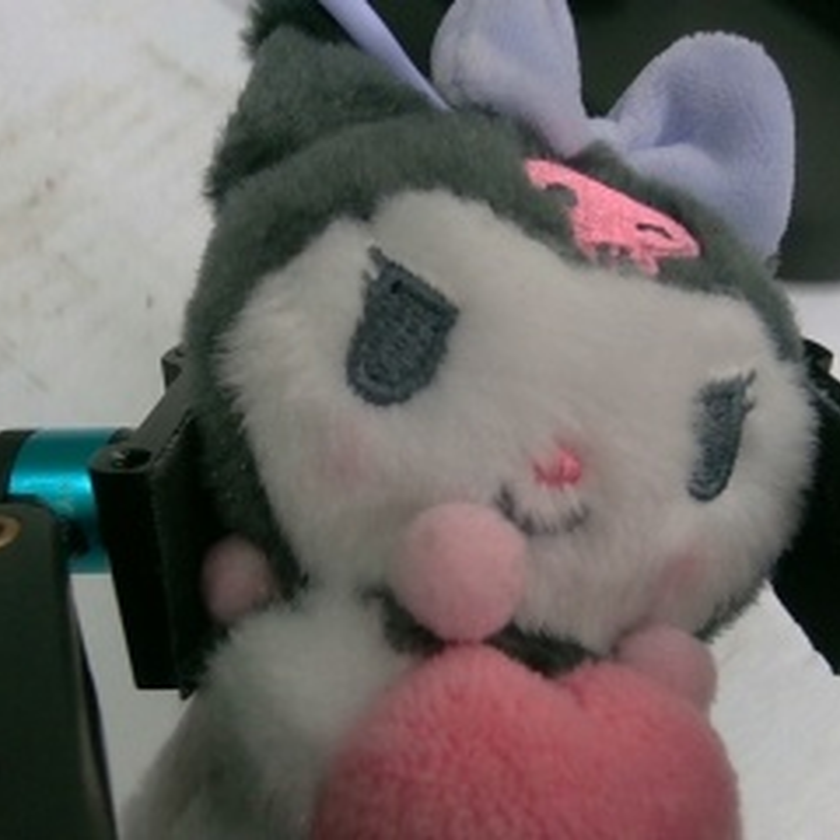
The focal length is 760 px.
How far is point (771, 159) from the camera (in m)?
0.09
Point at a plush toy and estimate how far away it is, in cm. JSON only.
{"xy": [495, 348], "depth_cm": 7.1}
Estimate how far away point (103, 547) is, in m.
0.08
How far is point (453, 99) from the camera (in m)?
0.08
